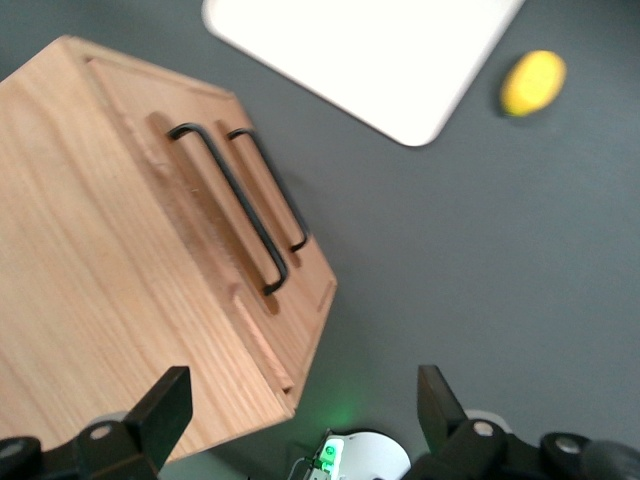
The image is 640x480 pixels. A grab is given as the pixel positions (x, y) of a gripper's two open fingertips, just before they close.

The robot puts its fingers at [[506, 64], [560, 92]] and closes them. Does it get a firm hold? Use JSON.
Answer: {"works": true}

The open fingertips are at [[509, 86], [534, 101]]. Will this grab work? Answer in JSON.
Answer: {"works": false, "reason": "too_narrow"}

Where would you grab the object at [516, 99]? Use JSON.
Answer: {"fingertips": [[496, 98], [563, 77]]}

